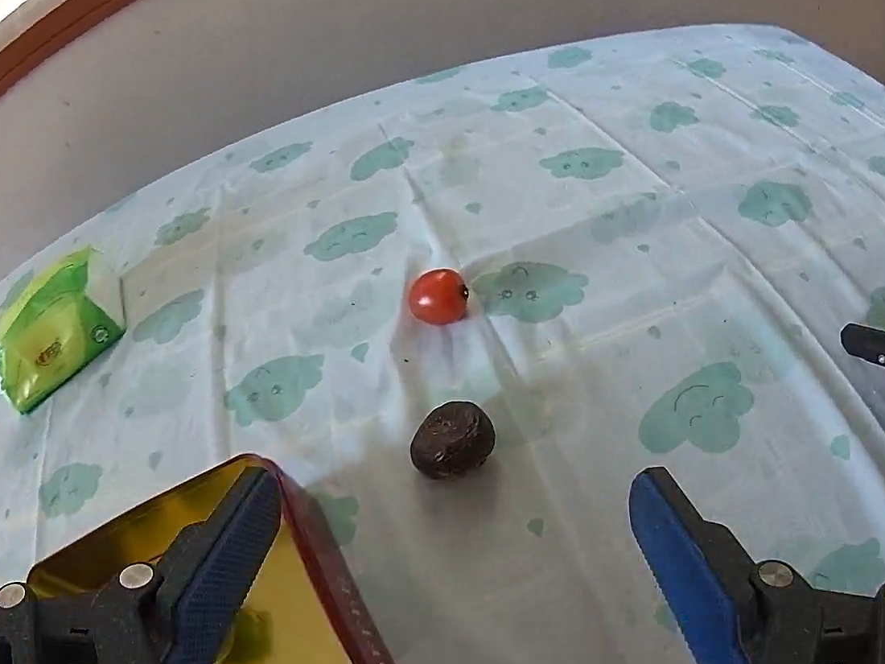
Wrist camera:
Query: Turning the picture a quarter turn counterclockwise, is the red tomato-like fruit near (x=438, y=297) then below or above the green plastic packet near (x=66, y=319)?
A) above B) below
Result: A) above
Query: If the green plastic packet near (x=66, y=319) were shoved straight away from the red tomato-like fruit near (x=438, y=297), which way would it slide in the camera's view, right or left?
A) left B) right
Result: A) left
